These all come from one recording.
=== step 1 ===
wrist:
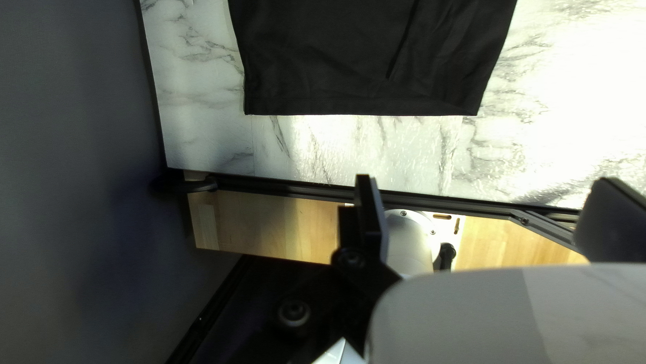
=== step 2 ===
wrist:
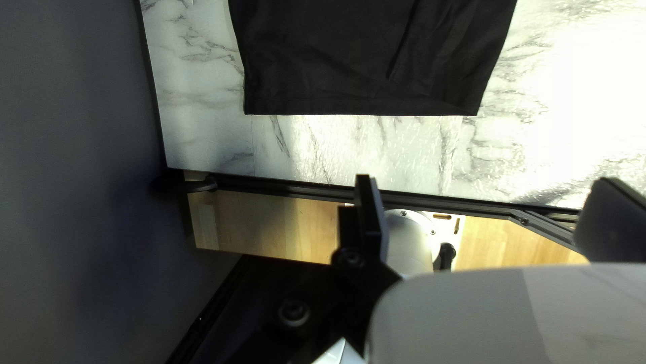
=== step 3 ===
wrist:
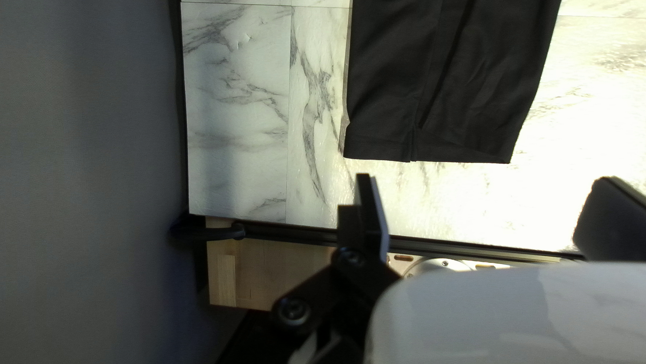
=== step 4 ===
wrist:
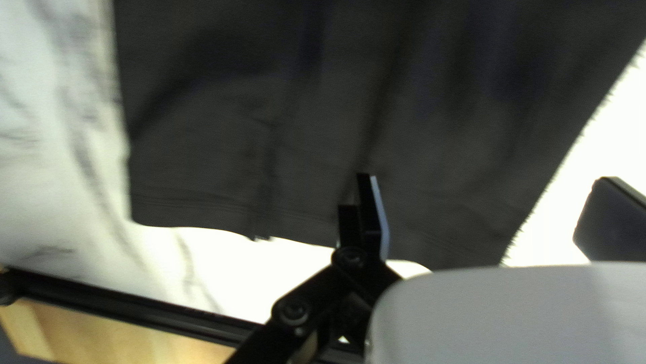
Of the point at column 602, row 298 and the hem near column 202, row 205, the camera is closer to the point at column 602, row 298.
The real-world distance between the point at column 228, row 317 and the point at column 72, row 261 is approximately fourteen centimetres.
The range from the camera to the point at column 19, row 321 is forty centimetres.
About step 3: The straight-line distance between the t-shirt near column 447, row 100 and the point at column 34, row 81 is forty-five centimetres.
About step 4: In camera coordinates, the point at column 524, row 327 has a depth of six centimetres.
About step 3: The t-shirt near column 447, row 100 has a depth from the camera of forty-eight centimetres.
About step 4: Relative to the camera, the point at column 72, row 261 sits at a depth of thirty-one centimetres.
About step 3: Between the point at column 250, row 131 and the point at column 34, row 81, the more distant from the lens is the point at column 250, row 131.
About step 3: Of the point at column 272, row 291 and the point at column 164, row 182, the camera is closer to the point at column 164, row 182.
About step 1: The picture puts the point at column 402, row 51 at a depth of forty-eight centimetres.
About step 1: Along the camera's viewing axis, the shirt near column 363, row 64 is forty-nine centimetres out.
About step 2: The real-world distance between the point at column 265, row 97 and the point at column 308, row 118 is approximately seven centimetres.
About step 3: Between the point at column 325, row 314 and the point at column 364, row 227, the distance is three centimetres.
